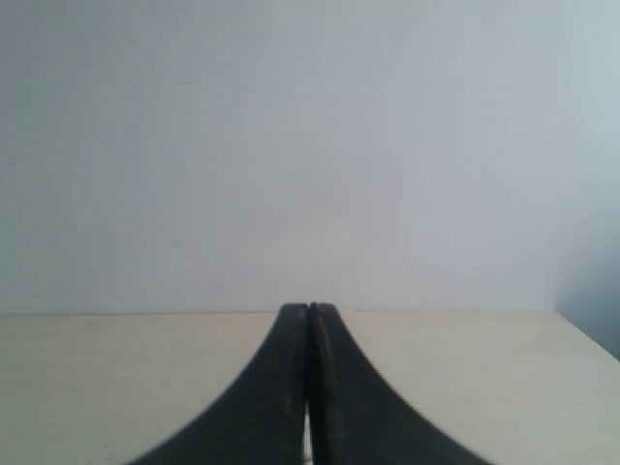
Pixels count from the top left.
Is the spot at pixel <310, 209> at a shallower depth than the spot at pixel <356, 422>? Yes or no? No.
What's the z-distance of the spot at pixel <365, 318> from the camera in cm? 78.2
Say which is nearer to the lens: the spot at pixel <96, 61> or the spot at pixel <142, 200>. spot at pixel <96, 61>
